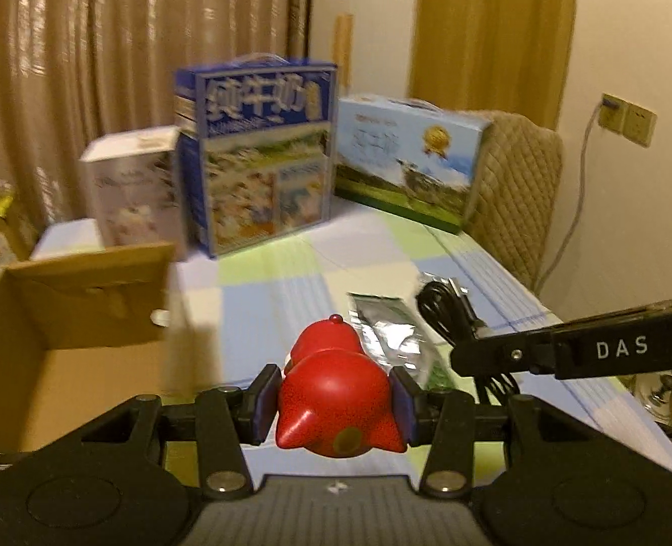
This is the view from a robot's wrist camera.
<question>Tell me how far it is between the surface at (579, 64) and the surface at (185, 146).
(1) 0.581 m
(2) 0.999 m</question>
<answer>2</answer>
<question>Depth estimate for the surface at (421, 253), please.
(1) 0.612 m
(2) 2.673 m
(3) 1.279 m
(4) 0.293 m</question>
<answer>1</answer>
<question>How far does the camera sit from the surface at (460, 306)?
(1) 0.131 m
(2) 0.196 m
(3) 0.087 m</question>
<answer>2</answer>
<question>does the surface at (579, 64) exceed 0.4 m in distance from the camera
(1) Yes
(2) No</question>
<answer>1</answer>
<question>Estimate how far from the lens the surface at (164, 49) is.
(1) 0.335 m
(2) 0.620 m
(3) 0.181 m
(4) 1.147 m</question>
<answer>4</answer>
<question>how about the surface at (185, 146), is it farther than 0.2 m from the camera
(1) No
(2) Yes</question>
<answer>2</answer>
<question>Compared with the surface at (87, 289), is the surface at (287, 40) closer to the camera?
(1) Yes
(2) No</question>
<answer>2</answer>
